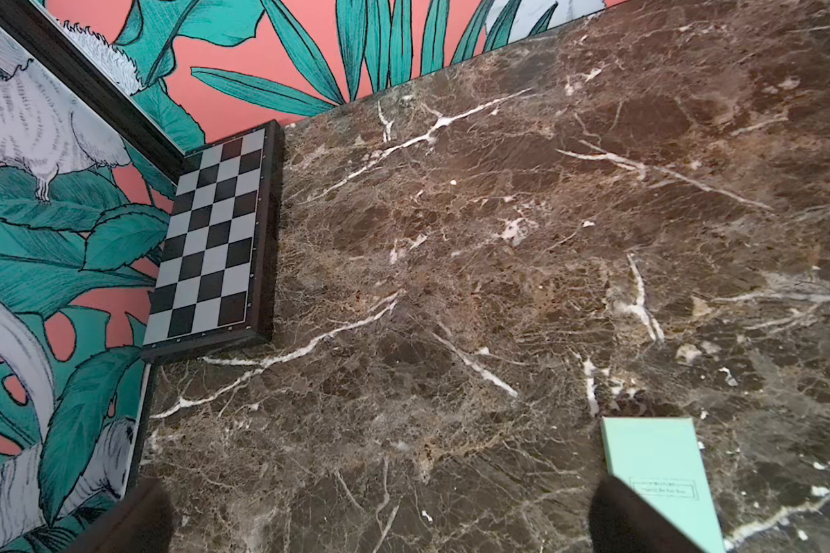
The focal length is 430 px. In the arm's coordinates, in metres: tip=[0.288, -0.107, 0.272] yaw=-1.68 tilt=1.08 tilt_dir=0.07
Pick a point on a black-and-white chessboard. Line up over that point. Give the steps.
Black-and-white chessboard: pixel (217, 265)
Spot straight below the gripper: (493, 539)
Gap right in the picture ~ -0.262 m
Gap up in the picture ~ 0.246 m
Picture right, in the arm's axes = (cos(yaw), sin(yaw)) = (cos(-1.68), sin(-1.68)) = (-0.109, -0.994)
Picture up, in the arm's axes = (-sin(yaw), cos(yaw)) = (0.994, -0.109)
Move = gap right * picture right + gap up * picture up = -0.262 * (-0.109, -0.994) + 0.246 * (0.994, -0.109) = (0.273, 0.234) m
Target = tip + move = (0.288, -0.107) + (0.273, 0.234) = (0.561, 0.127) m
Length of the move = sqrt(0.273**2 + 0.234**2) = 0.360 m
Lined up already (within 0.02 m)? 0.360 >= 0.02, so no
